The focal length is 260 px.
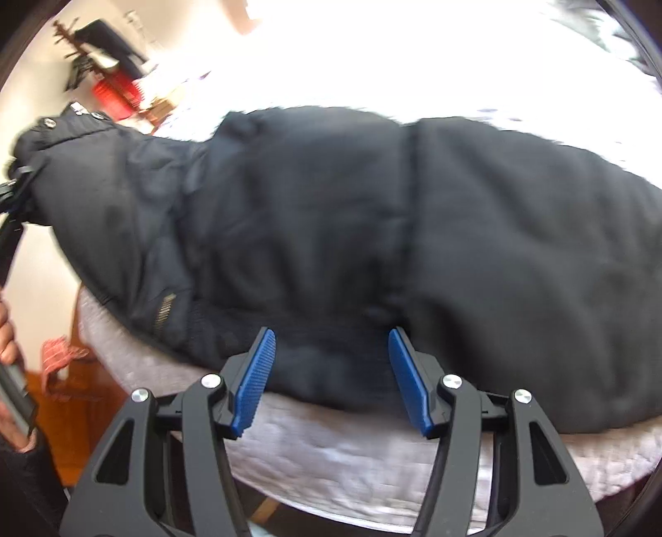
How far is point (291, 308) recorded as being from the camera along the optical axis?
0.501 feet

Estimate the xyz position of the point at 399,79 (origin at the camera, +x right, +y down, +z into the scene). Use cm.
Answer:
(7.7, -22.8, 22.9)

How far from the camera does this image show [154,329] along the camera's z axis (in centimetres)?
18.5

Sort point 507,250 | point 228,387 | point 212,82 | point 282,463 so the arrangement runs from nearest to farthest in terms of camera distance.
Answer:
point 228,387, point 507,250, point 282,463, point 212,82

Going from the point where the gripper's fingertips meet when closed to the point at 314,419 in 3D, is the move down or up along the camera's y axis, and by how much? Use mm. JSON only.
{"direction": "down", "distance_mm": 56}

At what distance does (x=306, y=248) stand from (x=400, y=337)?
3.10 inches

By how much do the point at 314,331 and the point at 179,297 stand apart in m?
0.120

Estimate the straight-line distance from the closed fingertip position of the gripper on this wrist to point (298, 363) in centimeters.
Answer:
3.2

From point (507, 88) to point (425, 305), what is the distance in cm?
27.6

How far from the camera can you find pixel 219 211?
0.176 m

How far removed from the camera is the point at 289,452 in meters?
0.133

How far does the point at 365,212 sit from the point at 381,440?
0.134 meters

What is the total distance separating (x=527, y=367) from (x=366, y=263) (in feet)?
0.349

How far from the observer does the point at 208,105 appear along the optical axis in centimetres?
37.4

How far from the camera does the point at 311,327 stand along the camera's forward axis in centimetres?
14.9

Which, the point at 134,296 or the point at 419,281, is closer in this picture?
the point at 419,281

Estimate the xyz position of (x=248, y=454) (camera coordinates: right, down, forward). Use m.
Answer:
(-0.061, 0.131, 0.139)

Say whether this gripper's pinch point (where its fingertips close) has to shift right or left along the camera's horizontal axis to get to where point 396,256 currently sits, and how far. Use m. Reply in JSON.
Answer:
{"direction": "right", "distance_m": 0.032}

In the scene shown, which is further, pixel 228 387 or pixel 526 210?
pixel 526 210

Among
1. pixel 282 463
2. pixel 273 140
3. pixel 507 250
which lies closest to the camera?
pixel 507 250

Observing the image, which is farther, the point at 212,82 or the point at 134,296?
the point at 212,82

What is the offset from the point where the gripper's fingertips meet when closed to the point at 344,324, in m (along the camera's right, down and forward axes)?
(0.005, -0.006, 0.014)

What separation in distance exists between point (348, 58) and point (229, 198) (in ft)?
1.045

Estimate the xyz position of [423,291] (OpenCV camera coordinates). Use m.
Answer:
(0.044, 0.010, 0.119)

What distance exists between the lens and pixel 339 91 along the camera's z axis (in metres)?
0.246

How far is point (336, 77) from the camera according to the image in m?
0.266

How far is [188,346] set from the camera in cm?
17.1
